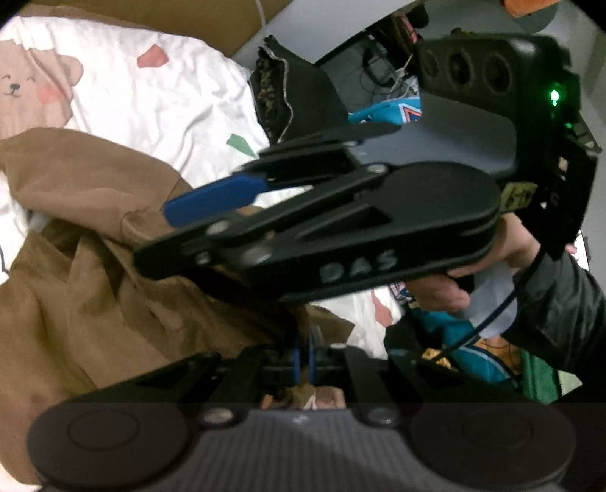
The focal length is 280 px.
- Pixel (390, 341) vs pixel (295, 137): how much deeper into the scene is the first? A rough figure will do. Tell me briefly.
- by 3 inches
- Which is nearer in depth, pixel (214, 125) or pixel (64, 238)? Tell me briefly.
- Pixel (64, 238) is in front.
- Can you tell how far pixel (292, 78) is from the camera? A rough figure will do. Tell me briefly.
- Around 16 inches.
- How far is pixel (208, 49) from me, looking through this camera? A rough figure will do. Tell me briefly.
- I'd say 15 inches.
